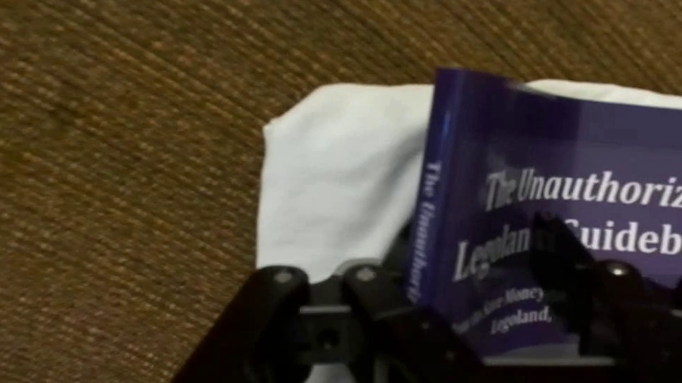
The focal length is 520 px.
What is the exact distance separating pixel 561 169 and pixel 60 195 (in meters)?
0.155

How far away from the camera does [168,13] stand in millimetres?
156

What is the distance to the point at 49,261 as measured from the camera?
0.552 feet

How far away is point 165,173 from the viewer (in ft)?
0.544

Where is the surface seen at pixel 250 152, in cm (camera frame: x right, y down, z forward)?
(-2.9, -1.3, 16.7)

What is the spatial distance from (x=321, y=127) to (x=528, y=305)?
85 millimetres

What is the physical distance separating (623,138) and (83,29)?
0.551ft

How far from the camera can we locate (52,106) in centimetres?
15.9

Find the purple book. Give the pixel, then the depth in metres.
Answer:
[653, 179], 0.162 metres

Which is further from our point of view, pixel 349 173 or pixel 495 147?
pixel 349 173

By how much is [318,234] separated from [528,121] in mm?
70

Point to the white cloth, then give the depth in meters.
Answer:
(329,184), 0.156 meters

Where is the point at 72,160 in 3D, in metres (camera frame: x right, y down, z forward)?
(-0.081, -0.009, 0.162)

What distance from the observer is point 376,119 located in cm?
15.3

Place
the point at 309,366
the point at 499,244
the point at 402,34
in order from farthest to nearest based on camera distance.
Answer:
the point at 402,34 → the point at 499,244 → the point at 309,366

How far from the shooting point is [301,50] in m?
0.162

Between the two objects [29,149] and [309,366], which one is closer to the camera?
[309,366]

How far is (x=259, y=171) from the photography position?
0.169 m

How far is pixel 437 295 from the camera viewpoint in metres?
0.120
